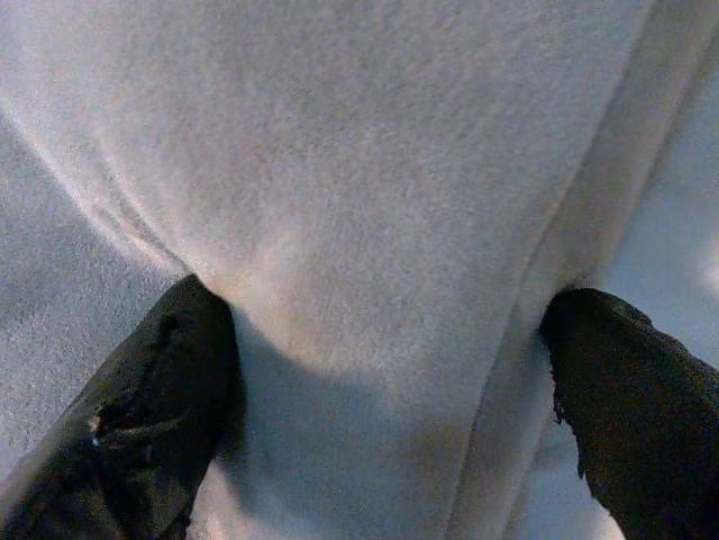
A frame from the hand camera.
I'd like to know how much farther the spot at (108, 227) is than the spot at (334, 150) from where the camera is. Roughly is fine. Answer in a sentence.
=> The extra depth of the spot at (108, 227) over the spot at (334, 150) is 21 millimetres.
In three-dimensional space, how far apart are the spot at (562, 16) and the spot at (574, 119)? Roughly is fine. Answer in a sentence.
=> The spot at (562, 16) and the spot at (574, 119) sit about 14 millimetres from each other.
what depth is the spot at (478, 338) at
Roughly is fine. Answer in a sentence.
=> The spot at (478, 338) sits 74 millimetres from the camera.
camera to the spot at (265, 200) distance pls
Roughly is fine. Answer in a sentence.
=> Seen from the camera, the spot at (265, 200) lies at a depth of 68 millimetres.
